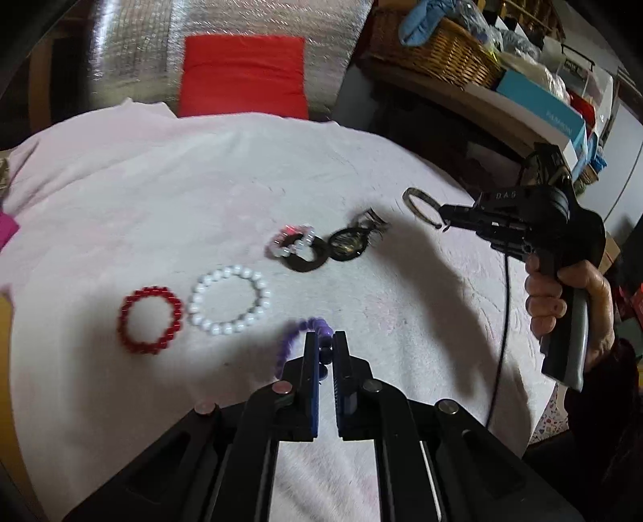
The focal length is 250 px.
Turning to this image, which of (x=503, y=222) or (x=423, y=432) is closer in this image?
(x=423, y=432)

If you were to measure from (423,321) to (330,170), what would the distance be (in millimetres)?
277

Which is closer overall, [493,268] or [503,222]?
[503,222]

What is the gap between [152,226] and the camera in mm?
213

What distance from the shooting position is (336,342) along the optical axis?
114 millimetres

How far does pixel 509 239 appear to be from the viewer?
0.21 meters

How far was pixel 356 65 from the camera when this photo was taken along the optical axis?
0.74m

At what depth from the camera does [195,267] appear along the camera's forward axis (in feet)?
0.65

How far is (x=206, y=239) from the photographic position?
0.723ft

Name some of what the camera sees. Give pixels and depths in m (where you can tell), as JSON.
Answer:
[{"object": "red bracelet", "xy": [149, 320]}, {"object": "cloth", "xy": [161, 192], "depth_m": 0.249}, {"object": "purple bracelet", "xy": [299, 336]}]

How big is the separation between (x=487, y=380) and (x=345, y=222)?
0.24m

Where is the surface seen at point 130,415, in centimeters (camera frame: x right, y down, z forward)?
(-13.0, 9.6, 11.0)

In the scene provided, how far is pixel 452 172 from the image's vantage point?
820mm

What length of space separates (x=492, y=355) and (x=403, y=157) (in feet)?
1.72

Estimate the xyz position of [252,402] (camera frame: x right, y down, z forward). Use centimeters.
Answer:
(-2.1, 4.0, 6.8)

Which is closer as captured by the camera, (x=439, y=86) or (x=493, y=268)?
(x=493, y=268)

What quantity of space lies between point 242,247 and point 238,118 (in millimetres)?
418

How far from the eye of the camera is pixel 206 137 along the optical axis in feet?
1.25
